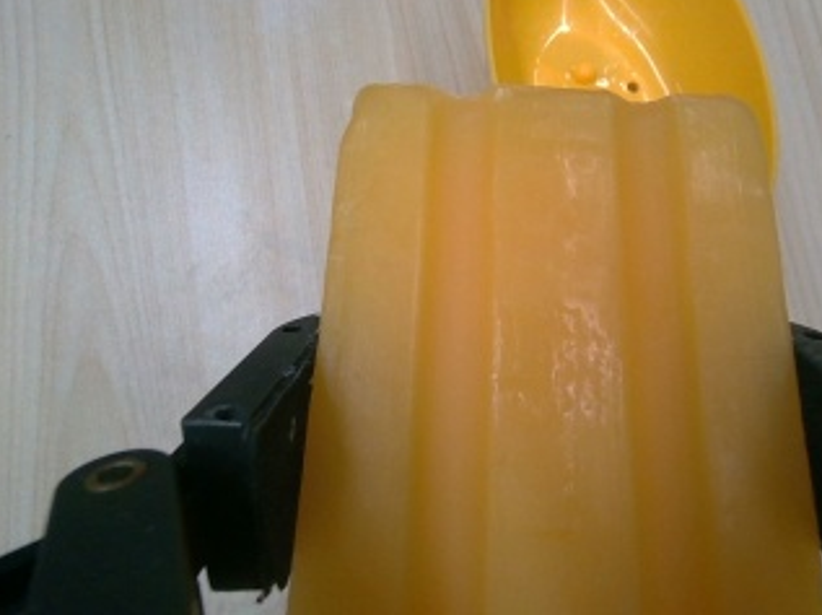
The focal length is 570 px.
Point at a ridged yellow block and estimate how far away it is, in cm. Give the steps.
Position in the image: (558, 465)
Endpoints: (320, 350), (789, 350)
Apparent size = 789 − 320 = 469 px
Actual size ≈ 6.4 cm
Distance = focal length × actual size / apparent size = 570 × 6.4 / 469 = 7.8 cm
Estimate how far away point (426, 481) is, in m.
0.072
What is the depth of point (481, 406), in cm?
7.3
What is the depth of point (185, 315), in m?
0.192
